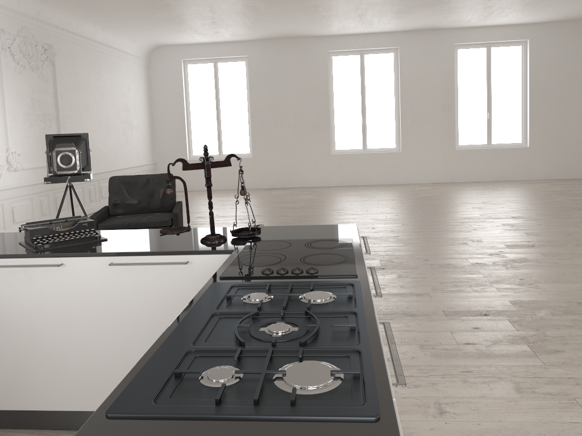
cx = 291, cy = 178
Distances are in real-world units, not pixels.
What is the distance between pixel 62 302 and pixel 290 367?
67.2 inches

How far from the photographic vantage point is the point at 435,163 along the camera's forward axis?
12.7 metres

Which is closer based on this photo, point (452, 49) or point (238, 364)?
point (238, 364)

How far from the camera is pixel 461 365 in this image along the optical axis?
297 centimetres

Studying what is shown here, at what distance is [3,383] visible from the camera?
2.47 metres

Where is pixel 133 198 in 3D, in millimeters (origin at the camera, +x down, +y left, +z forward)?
(264, 1960, 6265)

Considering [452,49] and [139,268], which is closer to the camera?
[139,268]

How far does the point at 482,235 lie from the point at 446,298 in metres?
2.63

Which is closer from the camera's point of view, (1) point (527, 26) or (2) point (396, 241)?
(2) point (396, 241)

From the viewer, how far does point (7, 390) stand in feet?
8.12

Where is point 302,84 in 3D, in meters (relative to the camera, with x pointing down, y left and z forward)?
(-2.38, -0.30, 12.87)

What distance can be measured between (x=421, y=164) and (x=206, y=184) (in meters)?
11.0

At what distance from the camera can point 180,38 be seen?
12256mm

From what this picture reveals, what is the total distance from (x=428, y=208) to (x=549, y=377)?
6074 mm

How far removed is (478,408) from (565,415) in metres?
0.39

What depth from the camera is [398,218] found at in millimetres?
7883

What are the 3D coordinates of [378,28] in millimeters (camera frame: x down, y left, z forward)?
(-3575, -2088, 12026)

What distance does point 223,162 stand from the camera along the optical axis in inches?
99.2

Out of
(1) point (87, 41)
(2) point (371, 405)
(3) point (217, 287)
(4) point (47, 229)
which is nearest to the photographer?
(2) point (371, 405)

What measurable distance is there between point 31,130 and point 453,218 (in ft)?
22.3

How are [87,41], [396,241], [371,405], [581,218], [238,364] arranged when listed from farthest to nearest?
[87,41], [581,218], [396,241], [238,364], [371,405]

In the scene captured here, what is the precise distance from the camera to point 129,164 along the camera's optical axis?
11.8 metres

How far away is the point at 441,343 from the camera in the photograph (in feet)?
10.7
